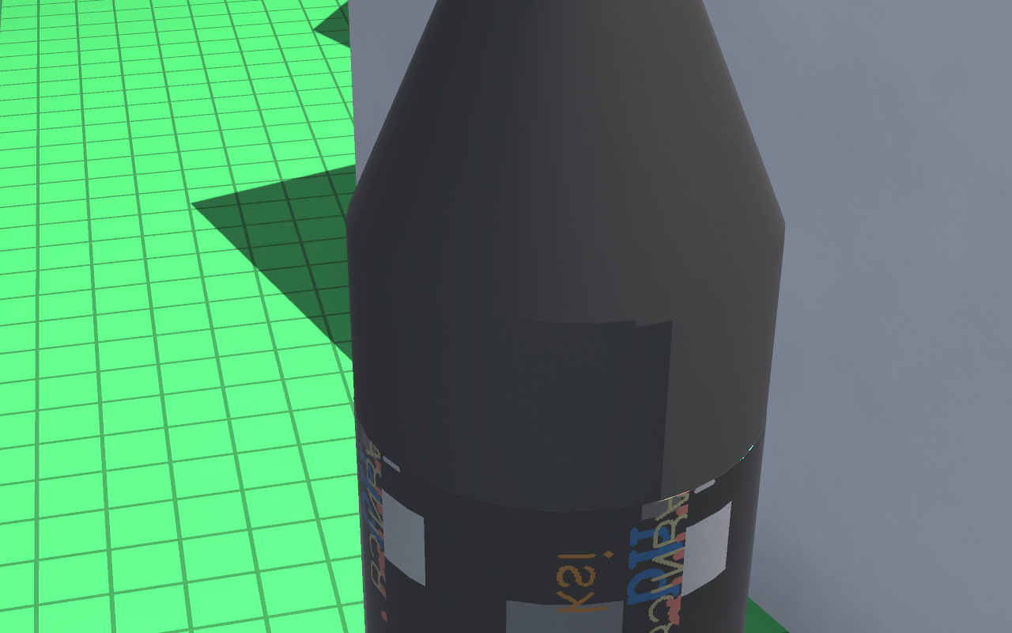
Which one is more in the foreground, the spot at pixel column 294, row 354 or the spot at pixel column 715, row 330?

the spot at pixel column 715, row 330

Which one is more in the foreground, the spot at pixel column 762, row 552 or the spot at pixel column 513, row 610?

the spot at pixel column 513, row 610

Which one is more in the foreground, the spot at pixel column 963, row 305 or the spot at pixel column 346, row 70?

the spot at pixel column 963, row 305

